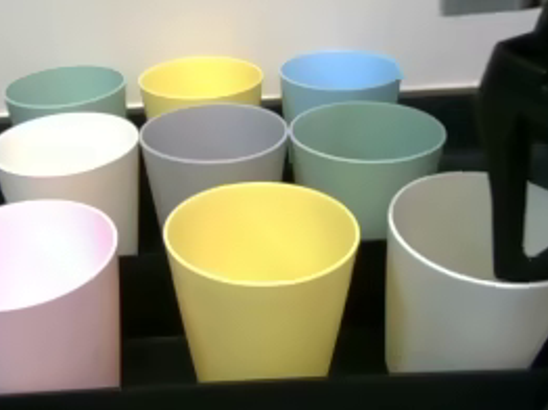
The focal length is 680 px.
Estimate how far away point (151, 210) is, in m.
0.387
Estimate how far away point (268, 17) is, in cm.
46.4
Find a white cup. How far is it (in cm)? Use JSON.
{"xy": [471, 321], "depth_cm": 24.6}
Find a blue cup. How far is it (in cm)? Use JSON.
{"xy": [360, 67], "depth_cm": 43.6}
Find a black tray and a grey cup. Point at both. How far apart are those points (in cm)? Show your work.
Black tray: at (360, 404), depth: about 26.9 cm
Grey cup: at (212, 143), depth: about 37.6 cm
Gap across the image: about 13.5 cm
Depth gap = 37.6 - 26.9 = 10.7 cm
Total distance = sqrt(gap across the image^2 + depth gap^2) = sqrt(13.5^2 + 10.7^2) = 17.2 cm
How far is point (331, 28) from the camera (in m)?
0.468
